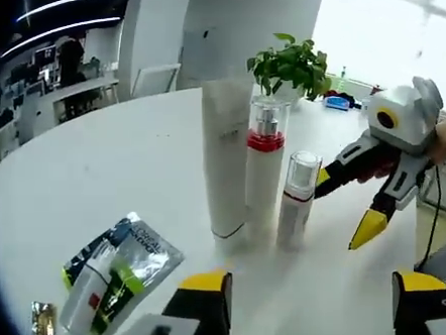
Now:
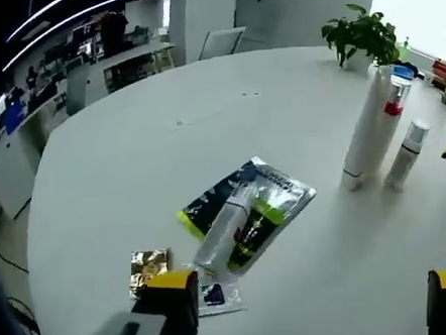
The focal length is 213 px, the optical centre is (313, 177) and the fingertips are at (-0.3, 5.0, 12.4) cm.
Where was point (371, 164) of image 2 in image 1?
[257, 219]
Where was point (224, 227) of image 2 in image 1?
[80, 293]
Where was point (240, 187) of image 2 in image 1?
[102, 249]
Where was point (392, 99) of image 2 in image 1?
[262, 128]
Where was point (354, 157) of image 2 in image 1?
[214, 213]
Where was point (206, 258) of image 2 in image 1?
[67, 323]
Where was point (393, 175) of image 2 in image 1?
[281, 233]
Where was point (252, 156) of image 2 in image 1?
[130, 212]
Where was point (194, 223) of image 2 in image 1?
[70, 281]
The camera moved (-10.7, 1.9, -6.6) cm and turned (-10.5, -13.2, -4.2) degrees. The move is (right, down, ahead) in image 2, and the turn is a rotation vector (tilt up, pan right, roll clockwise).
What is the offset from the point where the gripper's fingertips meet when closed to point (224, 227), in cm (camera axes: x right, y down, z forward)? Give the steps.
Same point in image 1: (80, 293)
Lens distortion: too large to triangulate
Depth by eye ≈ 20.9 cm
Right of the camera ≈ -9.5 cm
Down from the camera ≈ 5.3 cm
Offset = (right, down, depth) - fingertips = (-9.5, 5.3, 20.9) - (-0.3, 5.0, 12.4) = (-9.2, 0.3, 8.5) cm
If I closed now, would that point be between the fingertips? no
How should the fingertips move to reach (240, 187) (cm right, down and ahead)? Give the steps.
Same point in image 1: (102, 249)
Lens distortion: too large to triangulate
Depth by eye ≈ 26.5 cm
Right of the camera ≈ -9.4 cm
Down from the camera ≈ 1.2 cm
Offset = (right, down, depth) - fingertips = (-9.4, 1.2, 26.5) - (-0.3, 5.0, 12.4) = (-9.1, -3.8, 14.1) cm
If I closed now, would that point be between the fingertips? no
